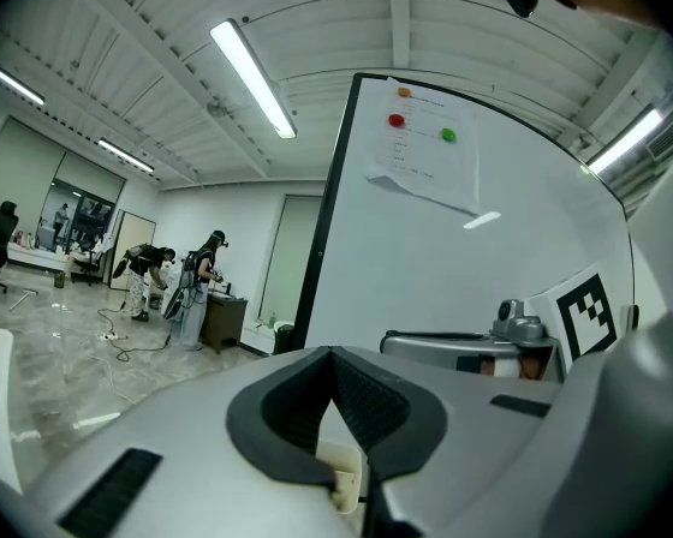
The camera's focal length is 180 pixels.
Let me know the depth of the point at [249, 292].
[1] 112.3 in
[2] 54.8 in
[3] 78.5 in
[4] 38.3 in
1
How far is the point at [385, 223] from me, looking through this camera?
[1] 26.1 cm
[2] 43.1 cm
1
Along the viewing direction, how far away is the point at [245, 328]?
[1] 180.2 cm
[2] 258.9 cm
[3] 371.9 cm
2
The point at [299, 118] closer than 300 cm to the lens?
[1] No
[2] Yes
2
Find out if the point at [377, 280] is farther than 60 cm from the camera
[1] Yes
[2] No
2
